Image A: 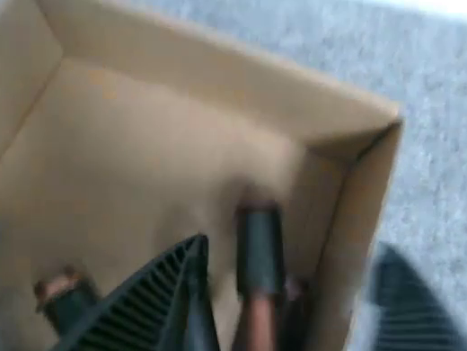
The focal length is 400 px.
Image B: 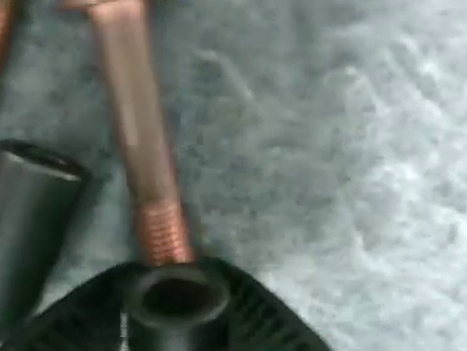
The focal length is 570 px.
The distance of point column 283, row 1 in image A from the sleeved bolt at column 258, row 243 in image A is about 14.1 centimeters.
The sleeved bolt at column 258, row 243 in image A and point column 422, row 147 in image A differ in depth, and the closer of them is the sleeved bolt at column 258, row 243 in image A.
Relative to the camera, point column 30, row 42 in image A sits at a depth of 16.0 centimeters.
